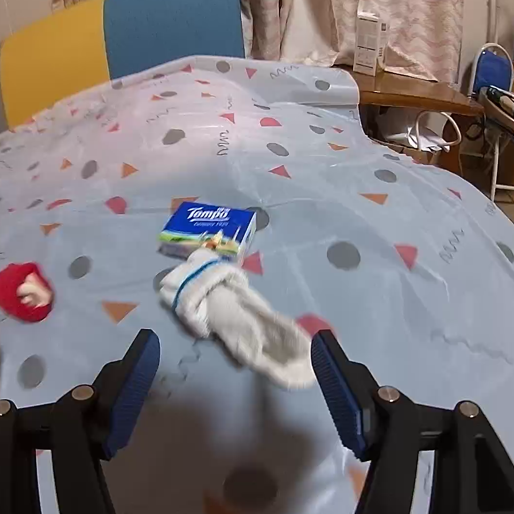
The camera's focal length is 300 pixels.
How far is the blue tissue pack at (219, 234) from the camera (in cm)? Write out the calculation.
Real size ≈ 8.0 cm
Edge pixels: (163, 226), (251, 239)
Apparent size = √((251 - 163)² + (239 - 226)²) = 89 px
Distance from the camera = focal length × real size / apparent size = 300 × 8.0 / 89 = 27.0 cm
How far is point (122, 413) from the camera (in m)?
0.072
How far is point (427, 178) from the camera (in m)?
0.337
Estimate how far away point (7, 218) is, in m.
0.355
